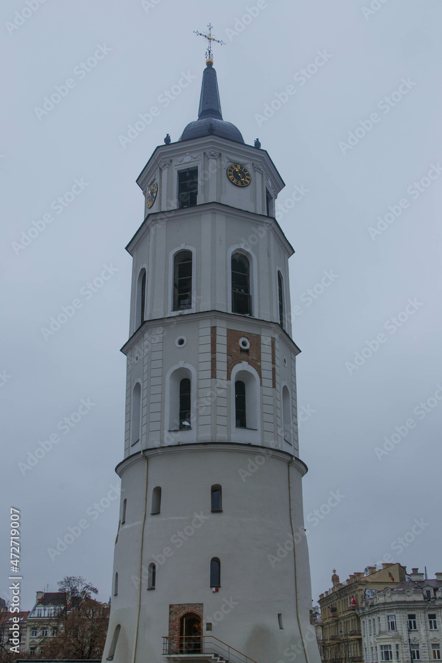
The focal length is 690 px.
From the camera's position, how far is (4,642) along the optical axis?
6775 centimetres

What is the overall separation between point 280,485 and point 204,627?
5.85m

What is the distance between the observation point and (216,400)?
25953mm

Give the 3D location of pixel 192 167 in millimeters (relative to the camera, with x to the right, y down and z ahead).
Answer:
(-1297, -7465, 31500)

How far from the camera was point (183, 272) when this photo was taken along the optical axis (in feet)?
96.8

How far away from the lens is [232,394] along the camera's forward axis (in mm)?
26328

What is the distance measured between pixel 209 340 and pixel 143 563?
8.55 m

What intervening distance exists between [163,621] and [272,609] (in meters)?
3.68

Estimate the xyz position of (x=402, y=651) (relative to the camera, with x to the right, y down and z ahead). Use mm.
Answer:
(20447, 36006, 77938)

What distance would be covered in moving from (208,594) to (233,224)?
49.5 ft

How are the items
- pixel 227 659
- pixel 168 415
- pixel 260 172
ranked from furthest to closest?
1. pixel 260 172
2. pixel 168 415
3. pixel 227 659

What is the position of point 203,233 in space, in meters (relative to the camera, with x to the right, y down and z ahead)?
(-0.76, -4.14, 29.31)

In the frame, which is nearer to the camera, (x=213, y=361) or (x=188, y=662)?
(x=188, y=662)

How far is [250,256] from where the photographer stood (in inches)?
1172

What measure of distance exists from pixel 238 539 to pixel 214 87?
2439 centimetres

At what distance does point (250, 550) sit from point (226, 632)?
274 cm

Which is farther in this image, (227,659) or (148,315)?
(148,315)

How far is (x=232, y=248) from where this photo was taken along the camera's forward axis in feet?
96.1

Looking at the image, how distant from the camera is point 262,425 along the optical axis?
26.4 meters

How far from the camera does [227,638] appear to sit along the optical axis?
22281mm

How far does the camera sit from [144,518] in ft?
81.8

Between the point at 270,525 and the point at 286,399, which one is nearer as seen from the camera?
the point at 270,525

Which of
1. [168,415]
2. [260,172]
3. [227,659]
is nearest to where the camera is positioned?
[227,659]
